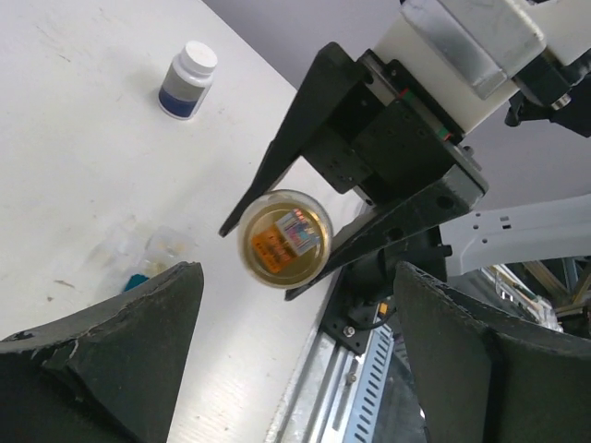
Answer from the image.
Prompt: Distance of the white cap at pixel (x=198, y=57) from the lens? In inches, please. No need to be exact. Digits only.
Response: 16

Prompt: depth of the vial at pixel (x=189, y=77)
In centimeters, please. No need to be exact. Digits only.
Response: 41

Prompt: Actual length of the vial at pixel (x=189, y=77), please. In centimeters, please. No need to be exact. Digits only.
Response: 9

